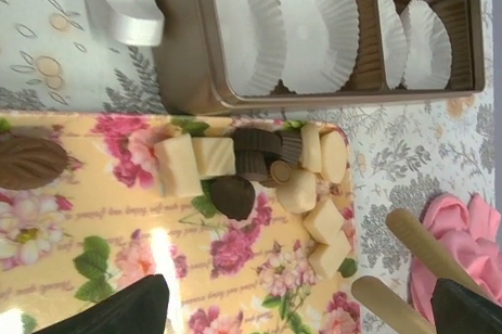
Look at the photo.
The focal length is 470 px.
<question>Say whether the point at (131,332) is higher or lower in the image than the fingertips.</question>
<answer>lower</answer>
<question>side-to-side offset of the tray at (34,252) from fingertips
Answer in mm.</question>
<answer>132 left</answer>
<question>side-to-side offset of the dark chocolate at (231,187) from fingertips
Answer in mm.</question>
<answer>46 left</answer>
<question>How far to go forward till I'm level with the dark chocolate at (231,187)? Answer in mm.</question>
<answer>125</answer>
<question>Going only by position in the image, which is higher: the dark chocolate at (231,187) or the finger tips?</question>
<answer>the dark chocolate at (231,187)</answer>
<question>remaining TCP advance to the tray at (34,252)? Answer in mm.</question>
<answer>55</answer>
